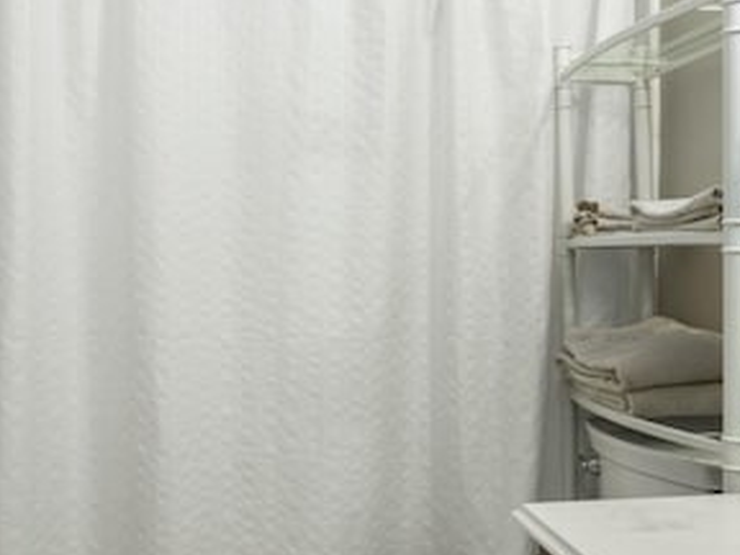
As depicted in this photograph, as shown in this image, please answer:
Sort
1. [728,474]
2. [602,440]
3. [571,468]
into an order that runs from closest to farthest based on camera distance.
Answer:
[728,474], [602,440], [571,468]

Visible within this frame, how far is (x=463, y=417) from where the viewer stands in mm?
2095

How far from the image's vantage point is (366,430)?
2.09 meters

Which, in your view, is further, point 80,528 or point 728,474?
point 80,528

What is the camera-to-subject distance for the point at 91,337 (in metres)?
2.05

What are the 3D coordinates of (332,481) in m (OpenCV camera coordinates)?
(-0.07, 0.42, 2.09)

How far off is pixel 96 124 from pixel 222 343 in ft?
1.60

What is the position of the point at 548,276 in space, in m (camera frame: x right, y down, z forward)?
(0.38, 0.00, 2.12)

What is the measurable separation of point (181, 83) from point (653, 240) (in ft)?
3.23

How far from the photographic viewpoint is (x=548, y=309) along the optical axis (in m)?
2.12

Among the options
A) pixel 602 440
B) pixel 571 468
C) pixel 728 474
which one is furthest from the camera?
pixel 571 468

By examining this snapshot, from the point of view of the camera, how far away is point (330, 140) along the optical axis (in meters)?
2.08

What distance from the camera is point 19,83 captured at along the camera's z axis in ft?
6.56

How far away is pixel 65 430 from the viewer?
2029 millimetres

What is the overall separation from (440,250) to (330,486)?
536mm

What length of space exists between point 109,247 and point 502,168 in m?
0.80

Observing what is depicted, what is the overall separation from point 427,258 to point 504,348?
0.25 m

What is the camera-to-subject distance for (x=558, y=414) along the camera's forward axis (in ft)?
7.08

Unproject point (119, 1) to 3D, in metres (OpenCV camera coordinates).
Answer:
(-0.48, -0.53, 2.04)

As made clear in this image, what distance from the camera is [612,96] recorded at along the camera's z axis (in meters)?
2.13

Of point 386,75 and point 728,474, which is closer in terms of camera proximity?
point 728,474

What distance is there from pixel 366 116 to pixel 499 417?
683 mm

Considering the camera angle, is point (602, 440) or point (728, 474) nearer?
point (728, 474)
